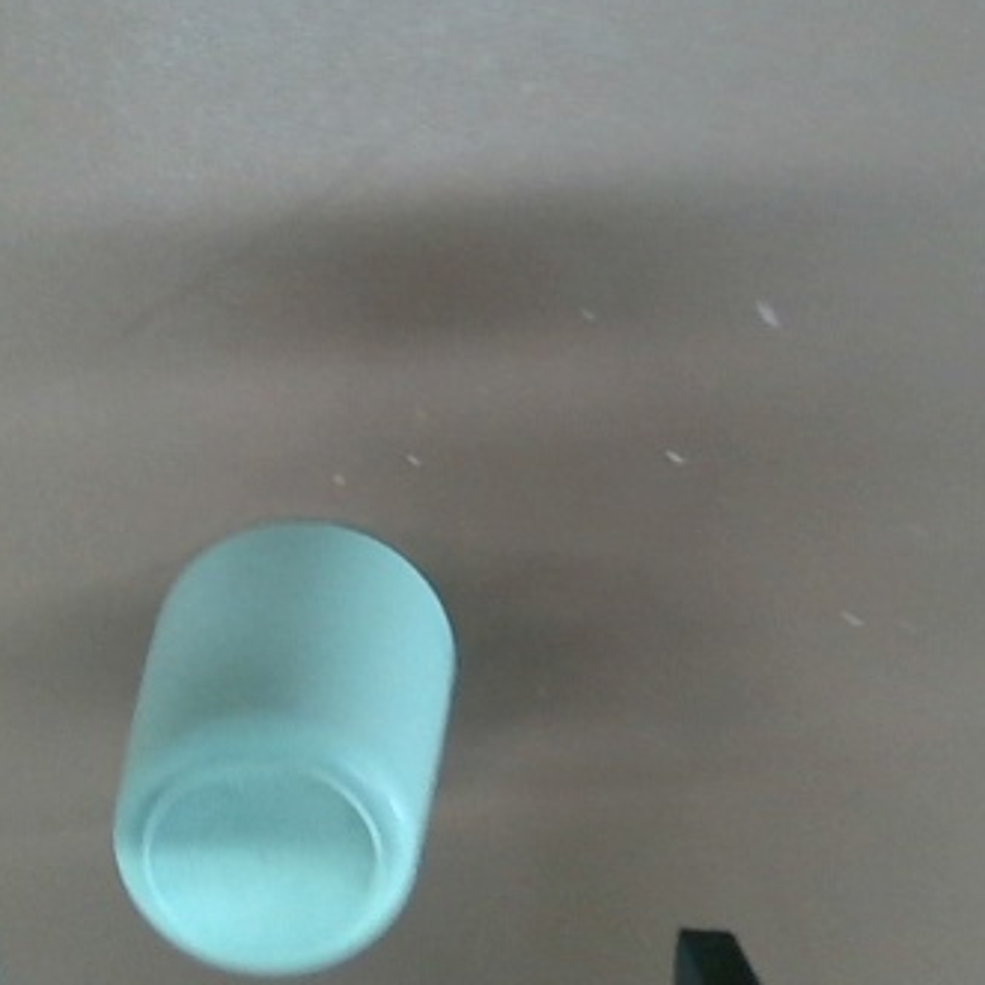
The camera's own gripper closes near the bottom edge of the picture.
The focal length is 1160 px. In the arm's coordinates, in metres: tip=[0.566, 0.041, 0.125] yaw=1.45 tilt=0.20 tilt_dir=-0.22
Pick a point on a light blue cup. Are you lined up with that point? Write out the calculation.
Light blue cup: pixel (302, 665)
Going straight down, the gripper lands at: (365, 798)
Gap right in the picture ~ -0.013 m
Gap up in the picture ~ 0.015 m
Picture right, in the arm's axes = (cos(yaw), sin(yaw)) = (cos(1.45), sin(1.45)) = (0.121, 0.993)
Picture up, in the arm's axes = (-sin(yaw), cos(yaw)) = (-0.993, 0.121)
Move = gap right * picture right + gap up * picture up = -0.013 * (0.121, 0.993) + 0.015 * (-0.993, 0.121) = (-0.016, -0.011) m
New position = tip + move = (0.566, 0.041) + (-0.016, -0.011) = (0.550, 0.030) m
Length of the move = sqrt((-0.016)**2 + (-0.011)**2) = 0.019 m
Lined up (within 0.02 m)? 0.019 < 0.02, so yes
